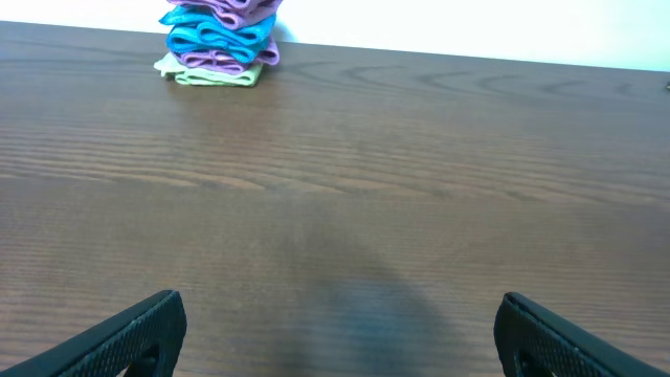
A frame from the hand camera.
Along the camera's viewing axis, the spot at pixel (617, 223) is 32.5cm out.
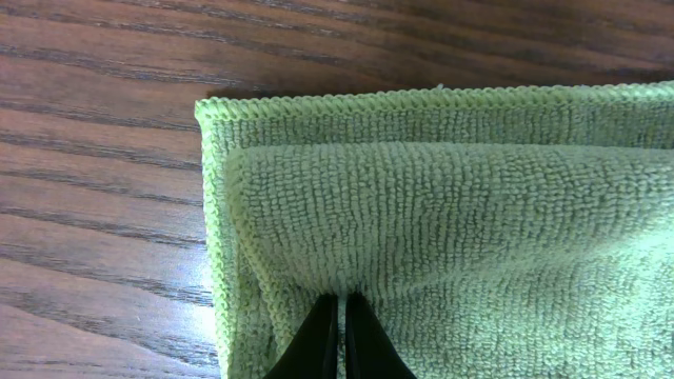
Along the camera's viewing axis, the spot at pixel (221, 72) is 8.7cm out.
